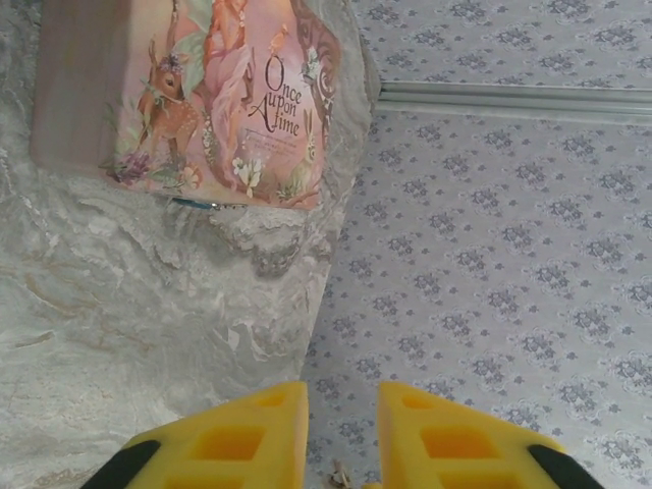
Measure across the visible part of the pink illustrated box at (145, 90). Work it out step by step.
Physical size ≈ 25.3 cm
Edges: (37, 81), (331, 108)
Size in the image = sqrt((331 - 37)^2 + (108 - 81)^2) = 295 px
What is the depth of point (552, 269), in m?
0.654
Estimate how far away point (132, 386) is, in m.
0.366
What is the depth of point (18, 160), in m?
0.249
